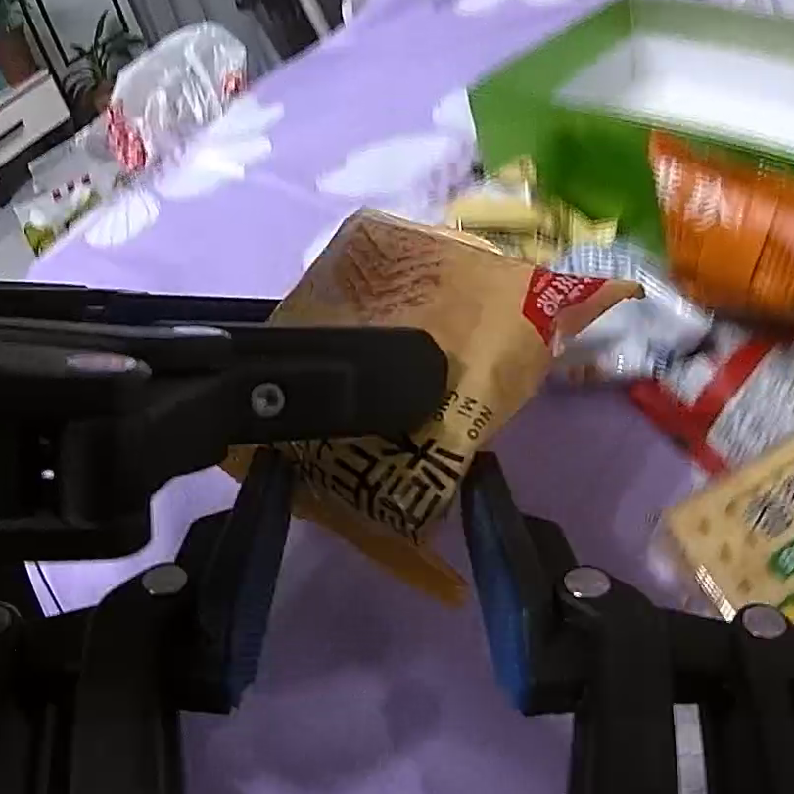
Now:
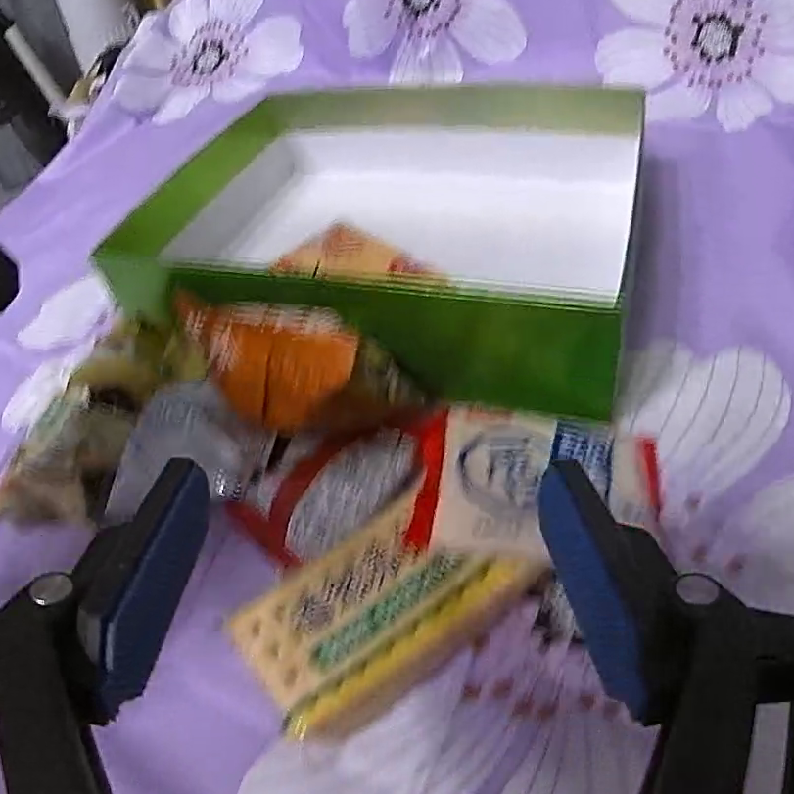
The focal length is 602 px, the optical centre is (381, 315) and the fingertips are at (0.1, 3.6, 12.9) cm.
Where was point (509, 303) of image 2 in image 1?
out of view
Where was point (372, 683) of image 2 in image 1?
out of view
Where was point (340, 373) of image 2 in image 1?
out of view
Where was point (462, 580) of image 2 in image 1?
out of view
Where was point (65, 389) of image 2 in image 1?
[438, 224]
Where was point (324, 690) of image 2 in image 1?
[783, 601]
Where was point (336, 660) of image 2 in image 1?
out of view
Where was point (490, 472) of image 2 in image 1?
out of view
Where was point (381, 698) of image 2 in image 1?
out of view
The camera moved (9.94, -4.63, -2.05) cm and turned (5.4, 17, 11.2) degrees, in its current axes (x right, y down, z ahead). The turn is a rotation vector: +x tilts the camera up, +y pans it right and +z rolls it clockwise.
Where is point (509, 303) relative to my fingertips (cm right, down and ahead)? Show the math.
Match in image 1: out of view, so can't triangulate
Estimated depth ≈ 20.7 cm
Right of the camera = (x - centre x) × depth / focal length = (509 - 381) × 20.7 / 602 = 4.4 cm
Down from the camera = (y - centre y) × depth / focal length = (303 - 315) × 20.7 / 602 = -0.4 cm
Offset = (right, down, depth) - fingertips = (4.4, -0.4, 20.7) - (0.1, 3.6, 12.9) = (4.3, -4.0, 7.8) cm
Between the fingers? no
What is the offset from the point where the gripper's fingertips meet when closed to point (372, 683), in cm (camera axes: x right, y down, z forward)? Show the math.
Match in image 1: out of view, so can't triangulate
Estimated depth ≈ 16.1 cm
Right of the camera ≈ -0.3 cm
Down from the camera ≈ 11.4 cm
Offset = (right, down, depth) - fingertips = (-0.3, 11.4, 16.1) - (0.1, 3.6, 12.9) = (-0.4, 7.8, 3.2) cm
Between the fingers? no
